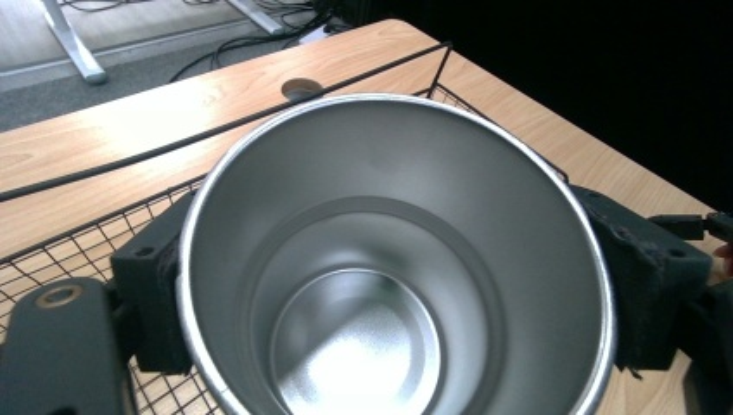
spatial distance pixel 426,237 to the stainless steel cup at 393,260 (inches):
0.5
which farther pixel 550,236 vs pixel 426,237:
pixel 426,237
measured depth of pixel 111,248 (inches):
11.2
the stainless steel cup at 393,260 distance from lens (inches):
4.5
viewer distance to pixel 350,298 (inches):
4.5
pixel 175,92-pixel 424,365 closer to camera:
pixel 424,365
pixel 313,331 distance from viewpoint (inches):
4.2
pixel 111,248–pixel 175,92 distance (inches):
7.9
